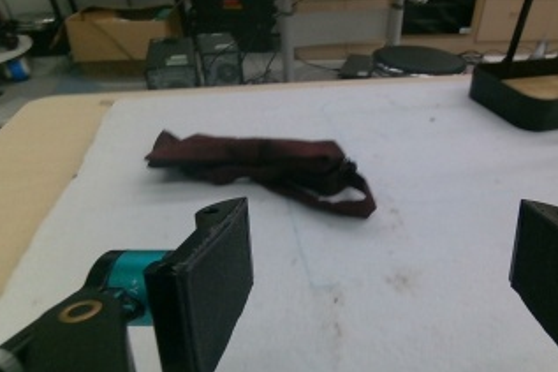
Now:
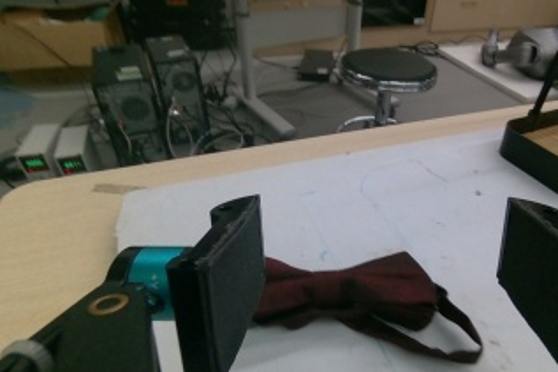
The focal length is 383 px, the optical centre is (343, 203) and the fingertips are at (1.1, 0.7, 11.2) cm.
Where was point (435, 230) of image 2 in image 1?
[377, 138]
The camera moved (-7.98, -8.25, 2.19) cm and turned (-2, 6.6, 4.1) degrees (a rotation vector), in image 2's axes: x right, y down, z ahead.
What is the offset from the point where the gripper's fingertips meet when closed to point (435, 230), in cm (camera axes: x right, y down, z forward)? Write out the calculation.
Match in image 1: (377, 138)
Lens distortion: small
Corrected for the turn = (377, 138) rotated by (2, -6.6, -4.1) degrees = (328, 124)
Shift in x = 328 - 435 = -107 px
Pixels from centre = 328 - 343 = -15 px
Depth = (focal length · move right - pixels from centre · move ahead) / shift = (383 · (-7.98) - (-15) · 2.19) / (-107) = (-3056.34 - (-32.85)) / (-107) = -3023.49 / (-107) = 28.3 cm
Right of the camera = (x - centre x) · depth / focal length = (435 - 343) · 28.3 / 383 = 6.8 cm
Down from the camera = (y - centre y) · depth / focal length = (230 - 203) · 28.3 / 383 = 2.0 cm
From the fingertips = (right, down, depth) - fingertips = (6.8, 2.0, 28.3) - (1.1, 0.7, 11.2) = (5.7, 1.3, 17.1) cm
Would the fingertips close on that exact spot? no
